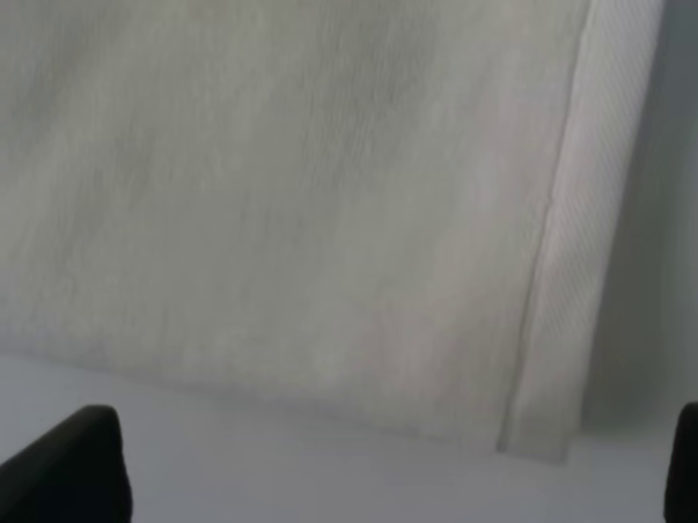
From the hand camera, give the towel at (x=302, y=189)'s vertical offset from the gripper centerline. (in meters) up 0.012
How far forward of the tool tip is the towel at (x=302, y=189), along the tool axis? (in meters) 0.099
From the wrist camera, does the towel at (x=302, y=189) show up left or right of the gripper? left
